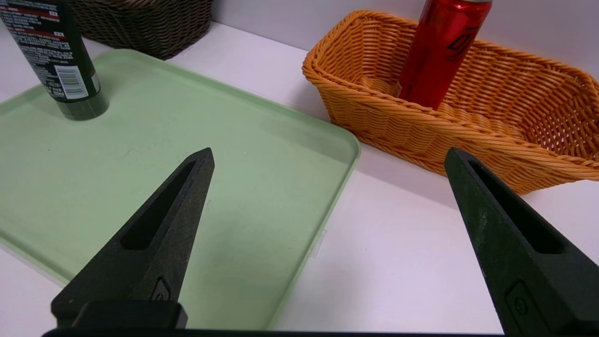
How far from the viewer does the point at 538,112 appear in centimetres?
36.0

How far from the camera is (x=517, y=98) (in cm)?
37.3

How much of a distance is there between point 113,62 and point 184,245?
1.443 ft

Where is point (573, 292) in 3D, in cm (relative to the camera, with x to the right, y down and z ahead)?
(5.5, 2.5, 6.2)

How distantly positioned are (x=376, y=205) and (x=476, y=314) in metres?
0.119

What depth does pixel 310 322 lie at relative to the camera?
0.739 ft

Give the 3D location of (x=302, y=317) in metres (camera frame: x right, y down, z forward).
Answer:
(0.000, 0.110, 0.227)

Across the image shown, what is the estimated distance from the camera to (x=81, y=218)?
0.264 m

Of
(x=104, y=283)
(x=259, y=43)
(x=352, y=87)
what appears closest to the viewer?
(x=104, y=283)

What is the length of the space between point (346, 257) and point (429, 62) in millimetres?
212

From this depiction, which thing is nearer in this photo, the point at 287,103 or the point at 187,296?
the point at 187,296

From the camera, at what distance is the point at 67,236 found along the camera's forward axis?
0.828 ft

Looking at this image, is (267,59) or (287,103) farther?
(267,59)

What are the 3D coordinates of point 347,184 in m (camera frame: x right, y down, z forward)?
(0.047, 0.014, 0.316)

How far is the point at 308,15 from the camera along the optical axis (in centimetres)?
45.6

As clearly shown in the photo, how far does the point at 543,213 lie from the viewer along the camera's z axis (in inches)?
12.26

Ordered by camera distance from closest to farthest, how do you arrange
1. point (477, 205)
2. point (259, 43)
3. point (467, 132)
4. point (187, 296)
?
point (477, 205) < point (187, 296) < point (467, 132) < point (259, 43)

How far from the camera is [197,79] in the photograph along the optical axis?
40.5cm

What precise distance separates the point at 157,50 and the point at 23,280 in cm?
32.1

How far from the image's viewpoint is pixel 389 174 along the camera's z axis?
1.081ft

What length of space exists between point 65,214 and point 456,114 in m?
0.446

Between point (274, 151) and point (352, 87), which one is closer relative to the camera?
point (352, 87)

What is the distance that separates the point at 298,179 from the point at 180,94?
0.658 feet
